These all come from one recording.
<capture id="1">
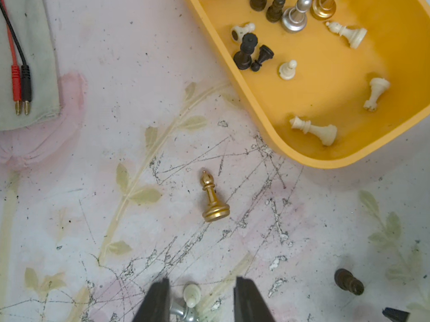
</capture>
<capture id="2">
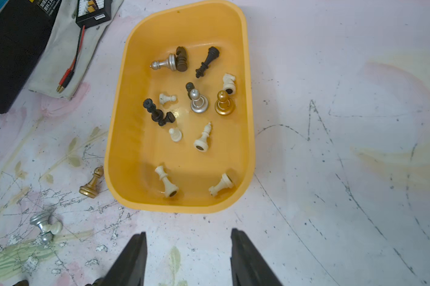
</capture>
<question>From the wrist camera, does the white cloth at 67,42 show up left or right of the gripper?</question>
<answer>For the white cloth at 67,42, it's left.</answer>
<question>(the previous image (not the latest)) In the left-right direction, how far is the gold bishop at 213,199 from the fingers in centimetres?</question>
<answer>My estimate is 1.0 centimeters right.</answer>
